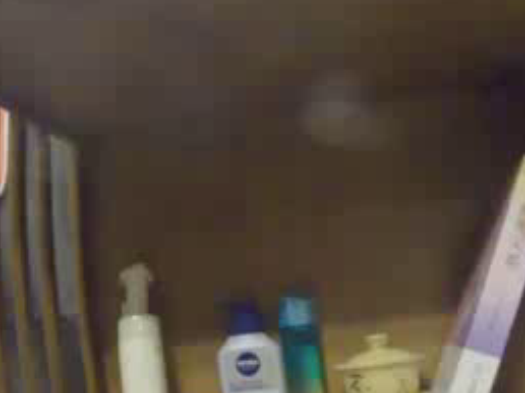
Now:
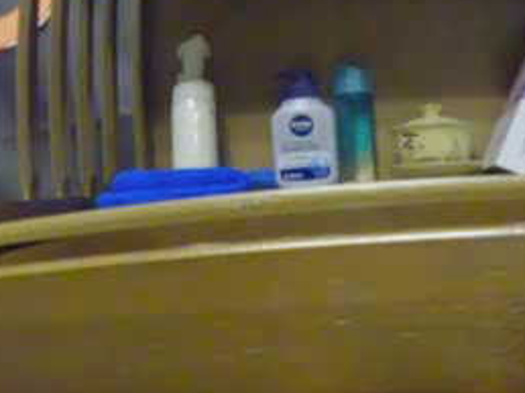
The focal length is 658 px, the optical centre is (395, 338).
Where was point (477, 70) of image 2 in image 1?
[421, 284]
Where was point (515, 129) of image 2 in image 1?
[459, 381]
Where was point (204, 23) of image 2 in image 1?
[144, 242]
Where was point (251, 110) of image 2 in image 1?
[198, 340]
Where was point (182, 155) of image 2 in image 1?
out of view
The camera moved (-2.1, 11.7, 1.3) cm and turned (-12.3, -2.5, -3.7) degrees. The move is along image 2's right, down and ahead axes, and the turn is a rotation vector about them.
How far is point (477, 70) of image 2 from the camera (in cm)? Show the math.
Same point in image 1: (421, 284)
Lens distortion: too large to triangulate
Depth by eye ≈ 61.7 cm
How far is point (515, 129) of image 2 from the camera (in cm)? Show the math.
Same point in image 1: (459, 381)
Lens distortion: too large to triangulate
Depth by eye ≈ 47.4 cm
